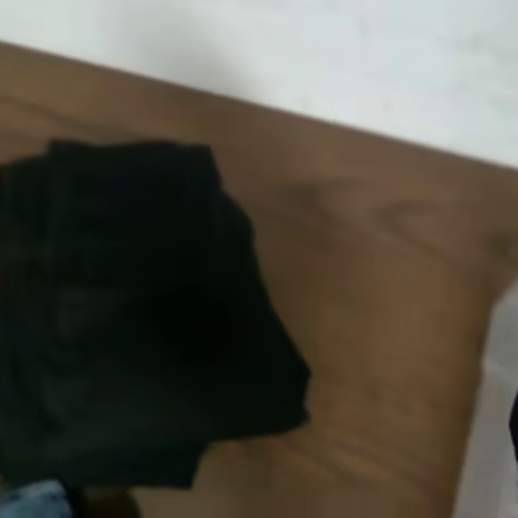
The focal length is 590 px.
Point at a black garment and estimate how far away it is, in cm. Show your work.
Pixel: (119, 303)
Opposite edges: (135, 142), (135, 484)
Apparent size = 484 - 142 = 342 px
Real size ~ 27.9 cm
Depth = focal length * real size / apparent size = 590 * 27.9 / 342 = 48.1 cm
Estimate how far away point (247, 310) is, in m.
0.467
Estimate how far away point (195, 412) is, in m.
0.429
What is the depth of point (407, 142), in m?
0.640
